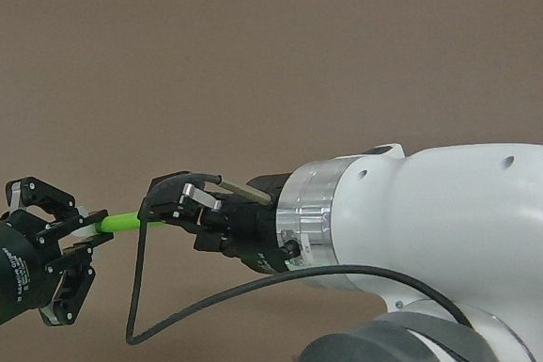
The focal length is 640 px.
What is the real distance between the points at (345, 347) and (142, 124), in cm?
61.8
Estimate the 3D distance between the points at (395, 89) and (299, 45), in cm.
14.8
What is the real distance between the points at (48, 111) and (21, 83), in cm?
5.5
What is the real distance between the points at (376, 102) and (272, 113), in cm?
14.5
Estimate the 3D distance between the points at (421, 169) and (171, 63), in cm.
59.0
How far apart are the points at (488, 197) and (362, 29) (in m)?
0.650
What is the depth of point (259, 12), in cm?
92.1
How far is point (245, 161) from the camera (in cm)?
88.8
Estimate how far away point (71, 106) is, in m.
0.894
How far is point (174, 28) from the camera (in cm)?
91.8
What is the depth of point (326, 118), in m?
0.897
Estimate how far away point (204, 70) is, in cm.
90.4
